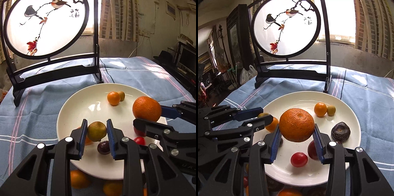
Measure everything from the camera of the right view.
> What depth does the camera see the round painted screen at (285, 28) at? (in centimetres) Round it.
Approximately 28cm
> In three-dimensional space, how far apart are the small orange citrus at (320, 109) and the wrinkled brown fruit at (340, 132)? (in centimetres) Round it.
Approximately 8cm
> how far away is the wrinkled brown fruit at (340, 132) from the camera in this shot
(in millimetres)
Approximately 166mm
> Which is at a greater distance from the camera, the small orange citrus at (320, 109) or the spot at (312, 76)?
The spot at (312, 76)
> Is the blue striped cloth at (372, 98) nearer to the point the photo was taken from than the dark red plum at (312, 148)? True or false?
False
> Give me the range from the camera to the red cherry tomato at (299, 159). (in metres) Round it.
Approximately 0.13m
